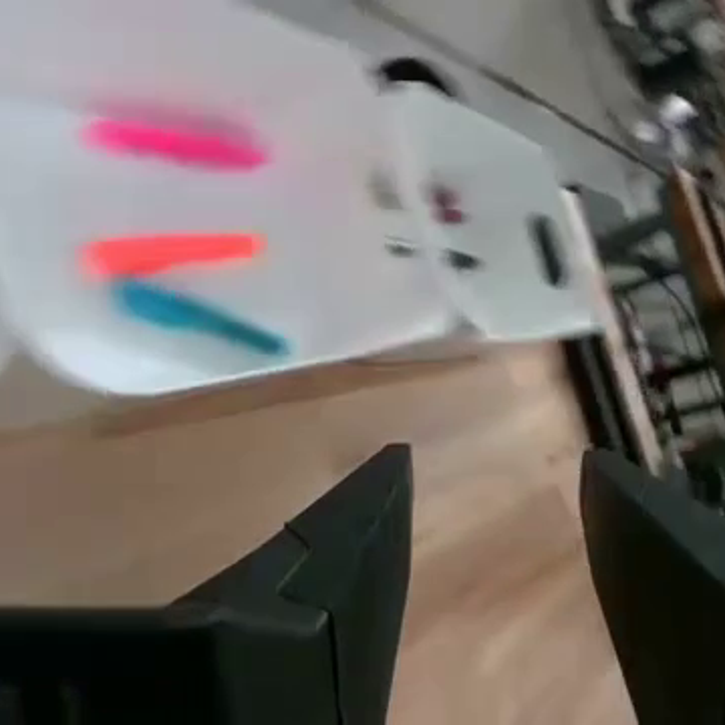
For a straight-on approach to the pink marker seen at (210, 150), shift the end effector 12.3 cm to the left and 4.8 cm up.
